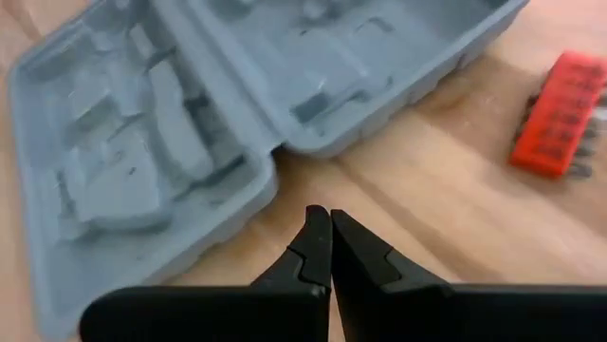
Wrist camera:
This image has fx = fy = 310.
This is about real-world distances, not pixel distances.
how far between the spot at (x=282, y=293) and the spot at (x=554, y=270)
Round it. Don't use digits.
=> Five inches.
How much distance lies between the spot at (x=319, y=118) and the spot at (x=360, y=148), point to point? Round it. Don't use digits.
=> One inch.
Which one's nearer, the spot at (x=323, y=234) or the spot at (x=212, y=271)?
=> The spot at (x=323, y=234).
